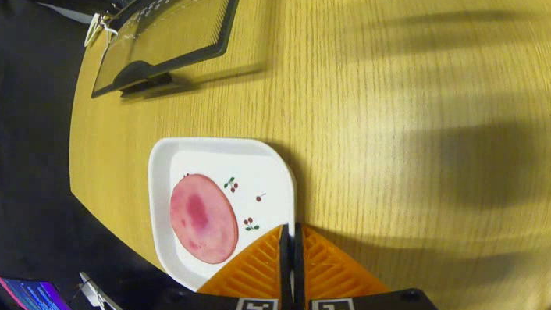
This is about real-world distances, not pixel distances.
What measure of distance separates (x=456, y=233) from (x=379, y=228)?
4.5cm

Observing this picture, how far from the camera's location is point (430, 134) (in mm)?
112

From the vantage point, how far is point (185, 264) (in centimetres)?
21.4

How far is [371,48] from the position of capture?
12.5 cm

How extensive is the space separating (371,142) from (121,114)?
32.5cm

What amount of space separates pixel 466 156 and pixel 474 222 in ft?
0.140

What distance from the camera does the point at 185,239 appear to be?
0.206 meters

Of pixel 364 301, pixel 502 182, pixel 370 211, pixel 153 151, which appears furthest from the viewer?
pixel 153 151

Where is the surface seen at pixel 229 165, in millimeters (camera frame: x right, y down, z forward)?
(-33, 9, 181)

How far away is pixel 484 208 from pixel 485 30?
109 millimetres

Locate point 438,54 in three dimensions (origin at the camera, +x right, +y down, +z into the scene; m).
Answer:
(0.084, -0.059, 0.104)

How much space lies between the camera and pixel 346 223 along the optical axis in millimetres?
144

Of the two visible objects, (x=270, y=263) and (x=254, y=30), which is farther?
(x=254, y=30)

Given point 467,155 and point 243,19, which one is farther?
point 243,19

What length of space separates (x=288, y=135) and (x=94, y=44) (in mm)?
604

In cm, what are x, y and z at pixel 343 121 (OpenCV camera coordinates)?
(3.8, -2.1, 13.9)

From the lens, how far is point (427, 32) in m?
0.105

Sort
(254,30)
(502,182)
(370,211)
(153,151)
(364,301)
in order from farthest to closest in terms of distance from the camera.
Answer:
(153,151)
(254,30)
(370,211)
(502,182)
(364,301)

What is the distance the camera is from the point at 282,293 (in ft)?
0.283

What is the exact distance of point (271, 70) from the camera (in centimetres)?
16.4

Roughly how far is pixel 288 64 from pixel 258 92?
0.031m

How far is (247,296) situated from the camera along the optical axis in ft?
0.274

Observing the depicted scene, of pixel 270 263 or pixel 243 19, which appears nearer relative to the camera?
pixel 270 263
